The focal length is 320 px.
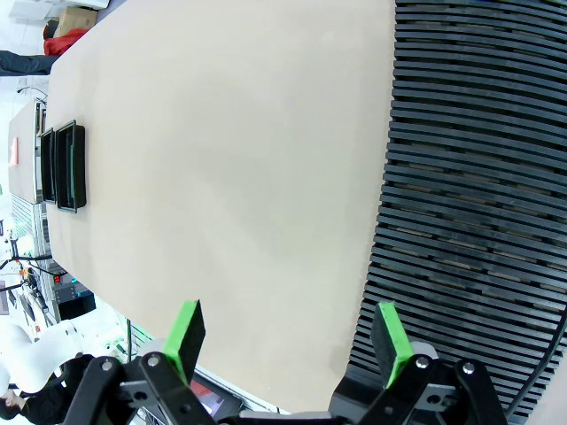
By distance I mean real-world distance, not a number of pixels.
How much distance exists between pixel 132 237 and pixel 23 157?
1.75 m

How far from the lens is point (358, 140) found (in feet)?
0.84

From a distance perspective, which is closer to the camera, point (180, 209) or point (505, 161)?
point (505, 161)

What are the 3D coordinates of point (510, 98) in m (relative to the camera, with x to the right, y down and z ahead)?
(0.154, -0.083, 0.164)

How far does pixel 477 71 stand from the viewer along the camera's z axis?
0.17m

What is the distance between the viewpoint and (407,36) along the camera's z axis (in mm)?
196

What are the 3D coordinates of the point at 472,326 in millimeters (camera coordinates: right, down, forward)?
(141, 79, 199)

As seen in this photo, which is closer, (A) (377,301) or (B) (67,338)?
(A) (377,301)

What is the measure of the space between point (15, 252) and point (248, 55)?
74.31 inches

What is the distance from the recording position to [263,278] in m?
0.33

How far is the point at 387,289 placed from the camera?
0.24 meters

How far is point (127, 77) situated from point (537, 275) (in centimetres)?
57.4

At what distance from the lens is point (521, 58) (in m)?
0.15

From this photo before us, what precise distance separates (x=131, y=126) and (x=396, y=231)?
1.351 feet

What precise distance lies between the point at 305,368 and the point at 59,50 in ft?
10.51

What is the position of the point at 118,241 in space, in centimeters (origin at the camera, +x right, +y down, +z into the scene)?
(-28.8, 3.6, 50.3)

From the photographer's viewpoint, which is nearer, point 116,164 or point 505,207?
point 505,207

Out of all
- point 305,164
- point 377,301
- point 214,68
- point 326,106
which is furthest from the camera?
point 214,68

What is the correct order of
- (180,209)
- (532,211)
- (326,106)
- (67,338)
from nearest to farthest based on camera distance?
1. (532,211)
2. (326,106)
3. (180,209)
4. (67,338)

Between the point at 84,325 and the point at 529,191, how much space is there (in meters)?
1.00

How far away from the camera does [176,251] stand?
410 mm

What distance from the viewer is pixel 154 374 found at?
0.08 m

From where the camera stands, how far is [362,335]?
9.96 inches
